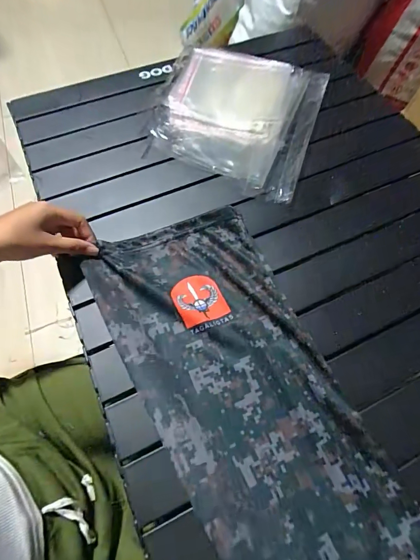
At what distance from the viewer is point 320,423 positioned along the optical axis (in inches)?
12.45

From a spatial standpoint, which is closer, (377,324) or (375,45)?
(377,324)

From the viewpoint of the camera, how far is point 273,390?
333 millimetres

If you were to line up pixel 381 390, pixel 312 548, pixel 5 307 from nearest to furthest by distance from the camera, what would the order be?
1. pixel 312 548
2. pixel 381 390
3. pixel 5 307

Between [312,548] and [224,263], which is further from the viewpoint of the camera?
[224,263]

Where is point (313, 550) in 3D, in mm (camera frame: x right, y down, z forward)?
(90, 234, 273)

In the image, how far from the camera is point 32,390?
39.1 cm

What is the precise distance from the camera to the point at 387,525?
0.935 ft

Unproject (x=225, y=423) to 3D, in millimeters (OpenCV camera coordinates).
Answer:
(16, 145, 319)

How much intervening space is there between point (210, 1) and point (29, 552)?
1.330 meters

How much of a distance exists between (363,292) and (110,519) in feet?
1.278

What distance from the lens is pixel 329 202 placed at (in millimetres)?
444

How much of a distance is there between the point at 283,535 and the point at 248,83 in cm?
59.9

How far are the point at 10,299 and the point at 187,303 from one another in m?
0.722

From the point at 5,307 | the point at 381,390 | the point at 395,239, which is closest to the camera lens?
the point at 381,390

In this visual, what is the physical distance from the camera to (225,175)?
46.0 cm

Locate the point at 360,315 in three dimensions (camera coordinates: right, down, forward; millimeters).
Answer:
(178, 42, 372)

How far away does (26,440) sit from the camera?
13.60 inches

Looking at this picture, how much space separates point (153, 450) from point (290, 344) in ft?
0.588

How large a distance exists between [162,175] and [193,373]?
28.8 cm

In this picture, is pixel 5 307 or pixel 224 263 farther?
pixel 5 307

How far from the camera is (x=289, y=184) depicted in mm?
451

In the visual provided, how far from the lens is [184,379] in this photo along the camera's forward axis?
1.102 feet
